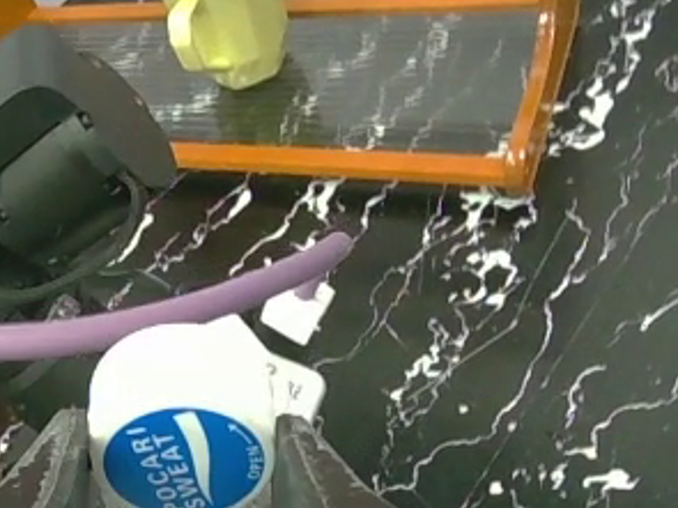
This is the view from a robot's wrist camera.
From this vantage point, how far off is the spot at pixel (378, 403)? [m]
0.505 m
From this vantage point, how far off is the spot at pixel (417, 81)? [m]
0.672 m
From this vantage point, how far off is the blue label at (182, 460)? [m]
0.126 m
